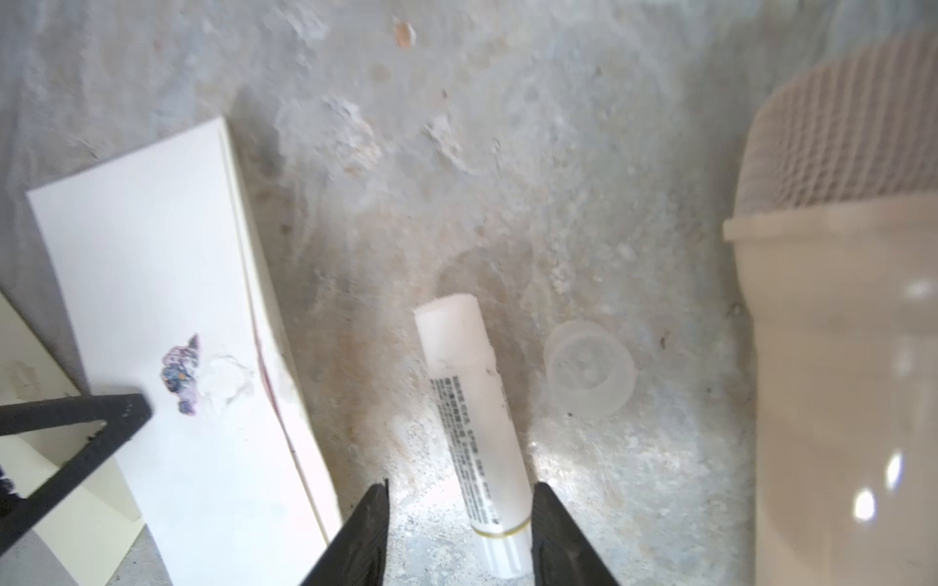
If the aim is to nudge the beige microphone-like tube at 837,330 so it ends up nearer the white glue stick at 472,406, should the gripper contact the beige microphone-like tube at 837,330 on its right or left side from the camera's perspective?
right
Compared with the beige microphone-like tube at 837,330, does the white glue stick at 472,406 need the focus ring turned more toward minimum focus?
no
If the white glue stick at 472,406 and the beige microphone-like tube at 837,330 traded places in a tray, with the white glue stick at 472,406 moving to where the beige microphone-like tube at 837,330 is, which way in the image would the white glue stick at 472,406 move, right or left?
right
Making a collage where they overlap and the real depth order is kept, which of the white glue stick at 472,406 or the beige microphone-like tube at 837,330 goes in front?
the beige microphone-like tube
